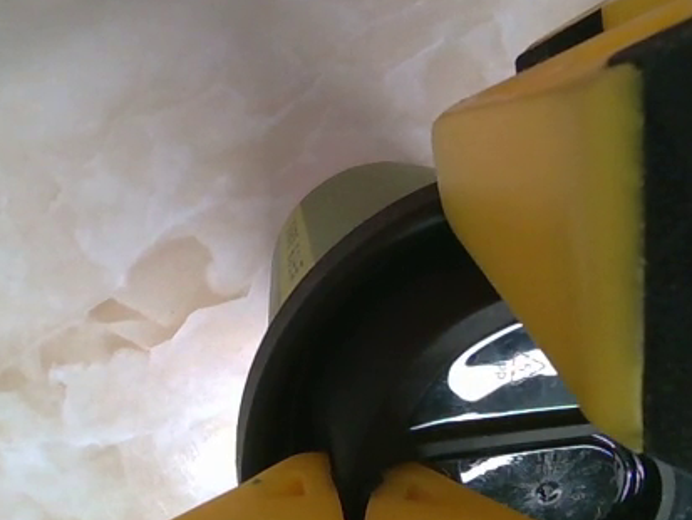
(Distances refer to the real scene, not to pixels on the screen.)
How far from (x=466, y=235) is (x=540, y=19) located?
139 mm

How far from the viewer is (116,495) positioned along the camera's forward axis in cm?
21.3

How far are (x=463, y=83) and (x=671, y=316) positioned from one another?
15.6cm

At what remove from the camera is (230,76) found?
183 mm

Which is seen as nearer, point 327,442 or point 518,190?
point 518,190

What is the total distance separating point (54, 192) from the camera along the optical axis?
18.3 centimetres

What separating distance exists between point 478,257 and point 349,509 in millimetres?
33

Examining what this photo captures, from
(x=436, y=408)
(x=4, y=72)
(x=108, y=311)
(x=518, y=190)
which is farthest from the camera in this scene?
(x=108, y=311)

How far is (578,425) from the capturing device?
91 mm

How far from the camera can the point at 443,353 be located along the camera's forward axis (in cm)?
7.9

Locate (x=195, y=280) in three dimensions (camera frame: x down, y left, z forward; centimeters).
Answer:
(0.6, 4.5, 19.8)

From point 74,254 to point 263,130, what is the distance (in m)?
0.065

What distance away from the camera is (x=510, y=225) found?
0.067 m

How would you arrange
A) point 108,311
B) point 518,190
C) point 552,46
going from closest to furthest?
point 518,190
point 552,46
point 108,311

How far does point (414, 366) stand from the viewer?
79 mm

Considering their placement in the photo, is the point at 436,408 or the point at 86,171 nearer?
the point at 436,408

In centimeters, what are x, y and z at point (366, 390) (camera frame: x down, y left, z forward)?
(1.6, -0.3, 8.2)

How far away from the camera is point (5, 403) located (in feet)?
0.649

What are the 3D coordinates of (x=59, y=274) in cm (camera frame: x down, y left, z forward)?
(0.4, 8.2, 19.0)

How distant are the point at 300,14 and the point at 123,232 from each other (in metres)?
0.080

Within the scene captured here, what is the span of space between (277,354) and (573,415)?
0.138 ft

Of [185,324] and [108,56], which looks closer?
[108,56]

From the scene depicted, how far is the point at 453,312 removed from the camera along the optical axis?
0.081 meters
